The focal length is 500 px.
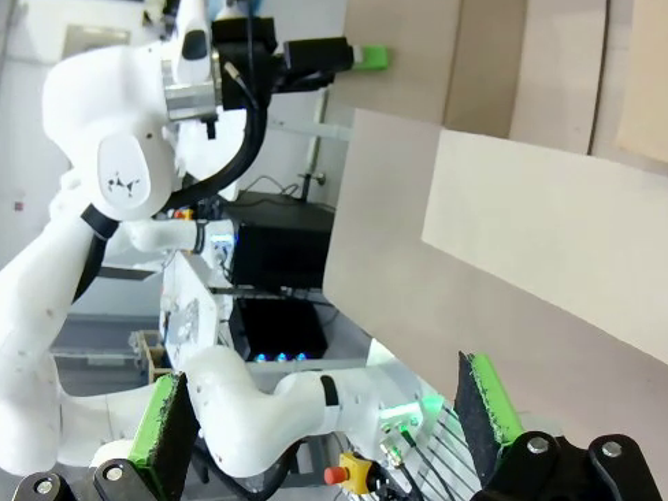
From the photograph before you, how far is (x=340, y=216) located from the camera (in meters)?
0.884

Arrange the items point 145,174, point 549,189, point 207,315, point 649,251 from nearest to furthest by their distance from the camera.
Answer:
point 649,251 → point 549,189 → point 145,174 → point 207,315

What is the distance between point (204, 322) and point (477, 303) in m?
1.476

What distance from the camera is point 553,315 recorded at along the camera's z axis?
0.486 metres

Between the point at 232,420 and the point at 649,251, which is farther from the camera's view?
the point at 232,420

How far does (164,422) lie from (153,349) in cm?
517.1

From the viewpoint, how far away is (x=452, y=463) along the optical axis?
78.0 centimetres

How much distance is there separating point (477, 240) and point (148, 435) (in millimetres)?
387

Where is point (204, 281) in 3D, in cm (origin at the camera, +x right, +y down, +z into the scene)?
(-53.6, 12.7, 201.1)

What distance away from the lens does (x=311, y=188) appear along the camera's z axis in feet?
10.278

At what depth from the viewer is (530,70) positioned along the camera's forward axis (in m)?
0.514

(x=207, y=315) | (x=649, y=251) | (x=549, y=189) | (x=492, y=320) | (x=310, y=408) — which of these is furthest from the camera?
(x=207, y=315)

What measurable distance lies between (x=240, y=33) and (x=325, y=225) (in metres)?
1.760

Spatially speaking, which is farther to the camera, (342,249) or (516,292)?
(342,249)

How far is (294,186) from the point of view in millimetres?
3218

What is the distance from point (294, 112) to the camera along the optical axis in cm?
311.2

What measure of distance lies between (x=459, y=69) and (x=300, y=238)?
1.580m

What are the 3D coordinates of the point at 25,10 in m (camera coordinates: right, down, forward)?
(-3.772, -3.024, 4.804)

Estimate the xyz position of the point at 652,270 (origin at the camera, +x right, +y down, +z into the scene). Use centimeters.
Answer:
(22.1, 1.3, 29.5)

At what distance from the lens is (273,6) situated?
3.531m

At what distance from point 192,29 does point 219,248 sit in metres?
1.480

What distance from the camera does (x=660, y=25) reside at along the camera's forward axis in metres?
0.278

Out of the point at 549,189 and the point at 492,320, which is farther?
the point at 492,320
